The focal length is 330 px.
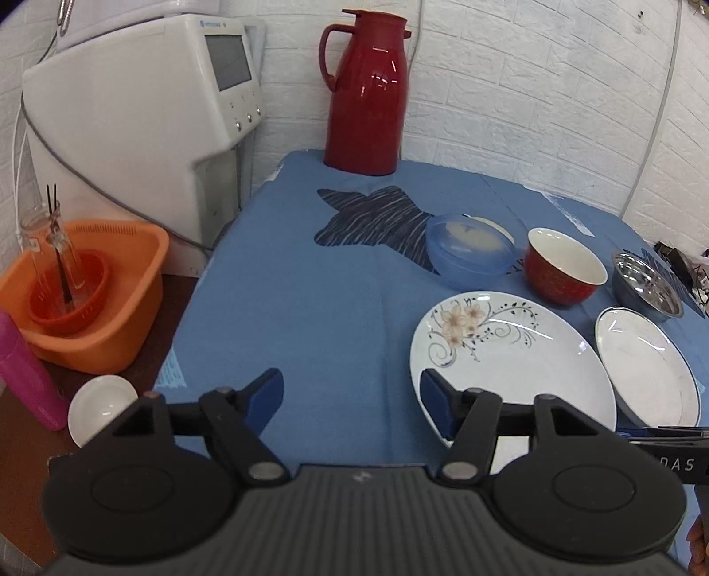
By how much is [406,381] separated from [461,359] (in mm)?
51

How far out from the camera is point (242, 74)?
17.66 inches

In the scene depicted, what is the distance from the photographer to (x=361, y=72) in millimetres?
456

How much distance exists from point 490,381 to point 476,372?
0.045 ft

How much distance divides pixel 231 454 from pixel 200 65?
47.0 cm

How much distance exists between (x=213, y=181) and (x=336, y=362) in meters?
0.462

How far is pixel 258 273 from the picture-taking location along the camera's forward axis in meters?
0.312

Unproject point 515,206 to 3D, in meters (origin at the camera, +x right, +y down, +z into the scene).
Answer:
(0.279, -0.165, 0.557)

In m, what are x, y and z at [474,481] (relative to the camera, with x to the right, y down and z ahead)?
(0.022, 0.037, 0.056)

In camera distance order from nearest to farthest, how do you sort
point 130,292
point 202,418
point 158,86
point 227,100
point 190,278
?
1. point 202,418
2. point 158,86
3. point 227,100
4. point 130,292
5. point 190,278

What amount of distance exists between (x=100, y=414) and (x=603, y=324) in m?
0.615

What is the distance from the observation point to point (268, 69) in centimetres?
52.1

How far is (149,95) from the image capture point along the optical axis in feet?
1.084

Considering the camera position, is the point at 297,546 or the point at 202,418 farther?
the point at 202,418

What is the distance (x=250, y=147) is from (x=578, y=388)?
2.313 ft

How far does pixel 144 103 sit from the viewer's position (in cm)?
33.7

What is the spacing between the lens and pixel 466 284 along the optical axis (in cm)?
33.0

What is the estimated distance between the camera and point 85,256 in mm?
449

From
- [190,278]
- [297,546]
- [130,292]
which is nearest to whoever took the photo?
[297,546]

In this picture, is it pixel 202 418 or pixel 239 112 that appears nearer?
pixel 202 418

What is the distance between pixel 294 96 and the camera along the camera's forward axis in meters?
0.564

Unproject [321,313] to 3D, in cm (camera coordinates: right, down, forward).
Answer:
(-3.9, 1.6, 28.5)

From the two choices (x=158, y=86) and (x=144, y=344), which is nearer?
(x=158, y=86)
